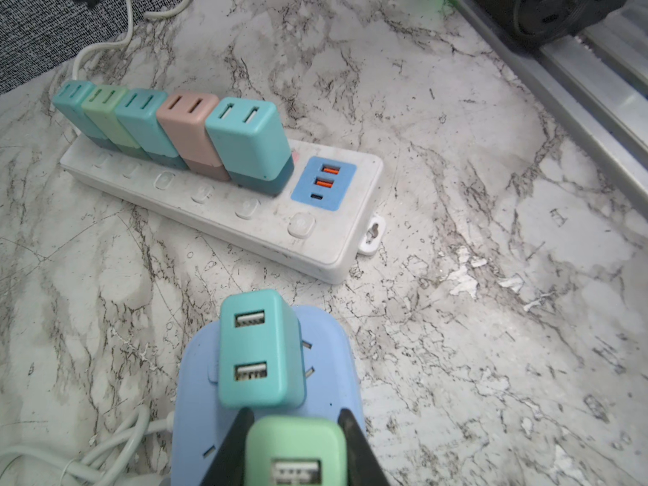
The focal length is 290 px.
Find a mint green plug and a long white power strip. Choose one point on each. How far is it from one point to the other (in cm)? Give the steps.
Mint green plug: at (292, 469), depth ≈ 6.6 cm
Long white power strip: at (270, 220), depth ≈ 17.9 cm
Gap across the image ≈ 7.0 cm
Depth gap = 17.9 − 6.6 = 11.3 cm
Total distance = √(gap across the image² + depth gap²) = √(7.0² + 11.3²) = 13.3 cm
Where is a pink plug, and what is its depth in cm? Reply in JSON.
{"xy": [188, 119], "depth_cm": 16.5}
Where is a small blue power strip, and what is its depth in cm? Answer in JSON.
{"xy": [335, 354], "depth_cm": 11.6}
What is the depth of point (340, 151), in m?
0.185
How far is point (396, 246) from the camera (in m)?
0.183
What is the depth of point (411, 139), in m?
0.211
